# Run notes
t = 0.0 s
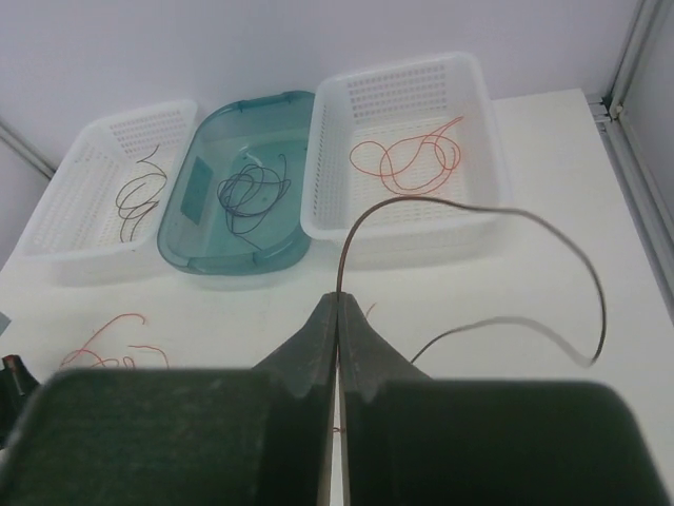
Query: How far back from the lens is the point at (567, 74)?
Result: Roughly 67.5cm.
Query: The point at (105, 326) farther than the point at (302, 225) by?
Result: Something like 12.0cm.
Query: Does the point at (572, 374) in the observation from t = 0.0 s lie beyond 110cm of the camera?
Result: no
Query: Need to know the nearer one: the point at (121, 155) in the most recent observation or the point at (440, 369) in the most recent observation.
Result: Going with the point at (440, 369) in the most recent observation.
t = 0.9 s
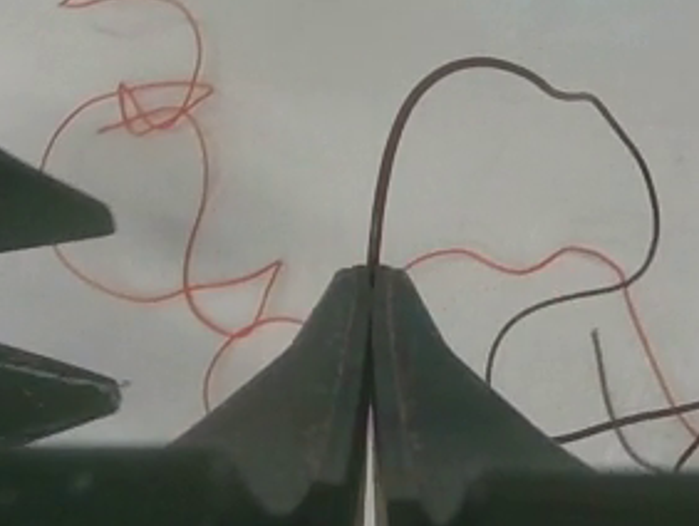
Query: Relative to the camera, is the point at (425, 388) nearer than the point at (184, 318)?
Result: yes
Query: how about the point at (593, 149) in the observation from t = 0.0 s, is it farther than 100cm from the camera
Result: no
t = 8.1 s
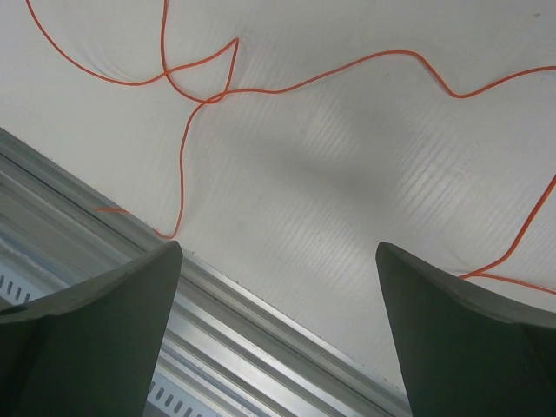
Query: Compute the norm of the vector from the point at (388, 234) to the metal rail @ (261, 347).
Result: roughly 14.5cm
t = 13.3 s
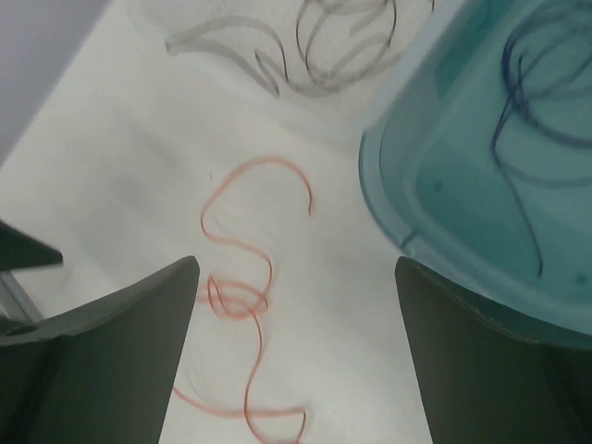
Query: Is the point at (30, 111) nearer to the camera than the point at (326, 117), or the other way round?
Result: The point at (326, 117), by the look of it.
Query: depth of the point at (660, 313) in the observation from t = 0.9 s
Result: It's about 43.2cm away.
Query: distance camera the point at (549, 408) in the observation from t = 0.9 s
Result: About 44.5cm.
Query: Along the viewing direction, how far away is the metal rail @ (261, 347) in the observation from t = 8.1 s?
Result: Around 28.9cm.
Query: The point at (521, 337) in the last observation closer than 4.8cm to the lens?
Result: no
